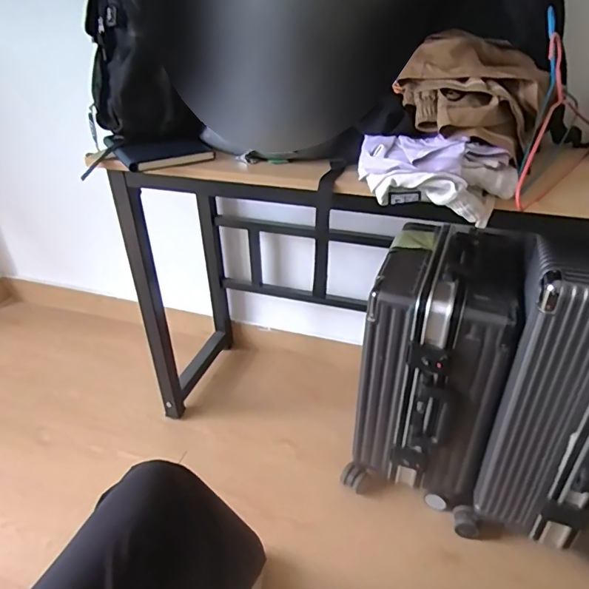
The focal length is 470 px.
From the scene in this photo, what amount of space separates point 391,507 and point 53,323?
3.921 ft

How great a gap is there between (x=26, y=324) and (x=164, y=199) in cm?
71.8

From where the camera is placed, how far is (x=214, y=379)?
137.9cm

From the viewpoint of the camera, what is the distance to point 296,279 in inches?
51.98

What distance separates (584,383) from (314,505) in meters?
0.64

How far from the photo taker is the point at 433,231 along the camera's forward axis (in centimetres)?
101.2

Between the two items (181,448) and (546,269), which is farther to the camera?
(181,448)

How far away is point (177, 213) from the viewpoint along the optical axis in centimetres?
128.6

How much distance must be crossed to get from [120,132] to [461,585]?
1061 mm

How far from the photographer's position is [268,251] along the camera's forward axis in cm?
127.0

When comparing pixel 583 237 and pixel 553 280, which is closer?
pixel 553 280

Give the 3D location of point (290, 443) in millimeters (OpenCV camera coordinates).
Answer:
(-10, 380, 1195)

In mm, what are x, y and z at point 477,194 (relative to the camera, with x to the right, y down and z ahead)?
(270, -148, 692)

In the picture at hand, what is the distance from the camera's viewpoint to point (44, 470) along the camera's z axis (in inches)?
45.81

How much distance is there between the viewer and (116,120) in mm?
855

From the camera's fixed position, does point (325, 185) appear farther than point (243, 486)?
No

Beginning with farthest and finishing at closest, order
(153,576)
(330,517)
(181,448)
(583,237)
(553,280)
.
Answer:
1. (181,448)
2. (330,517)
3. (583,237)
4. (553,280)
5. (153,576)

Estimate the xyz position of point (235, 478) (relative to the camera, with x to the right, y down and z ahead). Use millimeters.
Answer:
(-142, 443, 1130)

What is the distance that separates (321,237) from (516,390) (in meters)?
0.41

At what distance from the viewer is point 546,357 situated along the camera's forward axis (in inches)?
28.27

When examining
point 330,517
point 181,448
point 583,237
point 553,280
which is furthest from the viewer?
point 181,448

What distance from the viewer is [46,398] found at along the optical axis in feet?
4.38

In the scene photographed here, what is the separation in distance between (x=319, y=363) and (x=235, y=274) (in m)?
0.38
